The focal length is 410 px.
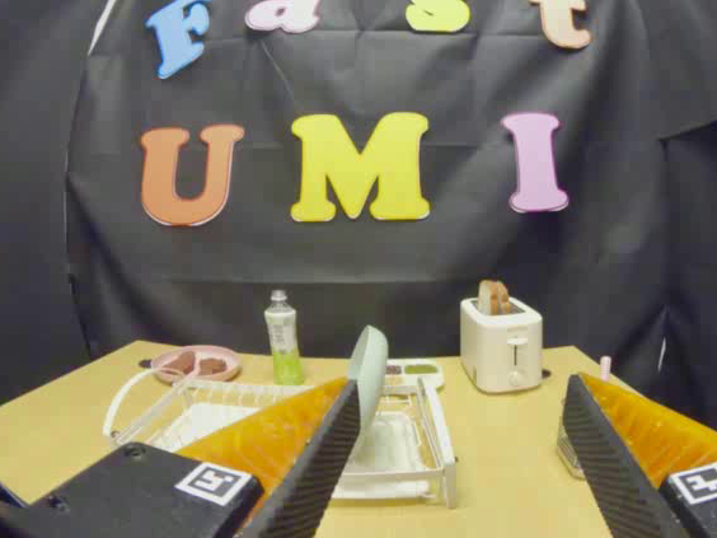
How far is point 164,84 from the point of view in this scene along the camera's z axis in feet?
3.175

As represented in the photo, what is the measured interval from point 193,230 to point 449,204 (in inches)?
26.56

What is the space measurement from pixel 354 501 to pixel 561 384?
47.6 centimetres

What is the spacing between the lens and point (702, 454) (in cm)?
6.4

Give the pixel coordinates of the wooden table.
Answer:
(482, 531)

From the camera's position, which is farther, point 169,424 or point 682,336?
point 682,336

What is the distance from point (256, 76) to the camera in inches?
37.71

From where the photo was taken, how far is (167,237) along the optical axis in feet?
3.381

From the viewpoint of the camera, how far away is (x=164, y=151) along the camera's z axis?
997 mm

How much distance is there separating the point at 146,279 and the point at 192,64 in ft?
2.247

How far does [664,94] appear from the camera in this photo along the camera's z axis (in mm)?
786

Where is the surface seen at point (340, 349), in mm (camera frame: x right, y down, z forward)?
(-55, 237, 1051)

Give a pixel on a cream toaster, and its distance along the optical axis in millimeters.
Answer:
(501, 347), 686 millimeters

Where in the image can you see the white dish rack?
(421, 467)

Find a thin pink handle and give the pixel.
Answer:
(605, 369)

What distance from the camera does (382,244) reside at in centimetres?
100.8

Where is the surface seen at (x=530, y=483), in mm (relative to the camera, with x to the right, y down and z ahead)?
(181, 308, 399)

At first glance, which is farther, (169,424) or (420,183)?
(420,183)

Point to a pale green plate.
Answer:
(369, 373)

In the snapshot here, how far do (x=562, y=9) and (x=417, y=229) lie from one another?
874 mm

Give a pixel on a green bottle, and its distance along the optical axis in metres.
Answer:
[282, 338], 0.798 metres

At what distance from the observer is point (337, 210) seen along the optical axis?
3.300ft
